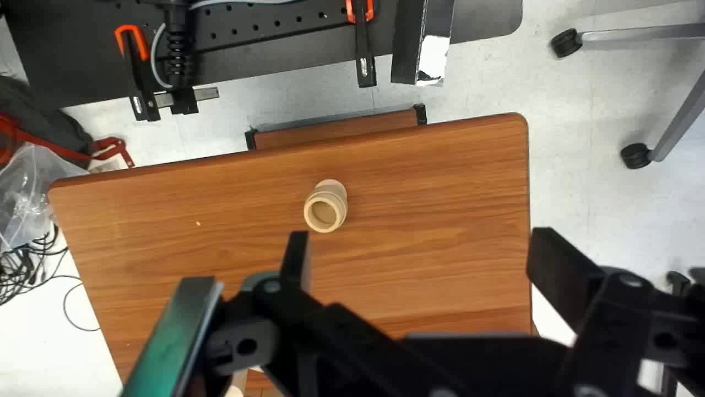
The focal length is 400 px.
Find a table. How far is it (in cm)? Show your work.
Pixel: (418, 176)
Endpoints: (79, 273), (529, 222)
Apparent span = sqrt((529 - 79)**2 + (273 - 222)**2) = 453 px
Actual span ~ 58.6 cm
Distance = focal length * actual span / apparent span = 400 * 58.6 / 453 = 51.7 cm
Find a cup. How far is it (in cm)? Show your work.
Pixel: (330, 188)
Endpoints: (303, 208), (347, 204)
Apparent span = sqrt((347 - 303)**2 + (208 - 204)**2) = 44 px
Actual span ~ 4.6 cm
Distance = focal length * actual span / apparent span = 400 * 4.6 / 44 = 41.8 cm
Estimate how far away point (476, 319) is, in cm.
52.7
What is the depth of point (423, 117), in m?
1.10
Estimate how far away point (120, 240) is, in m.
0.53
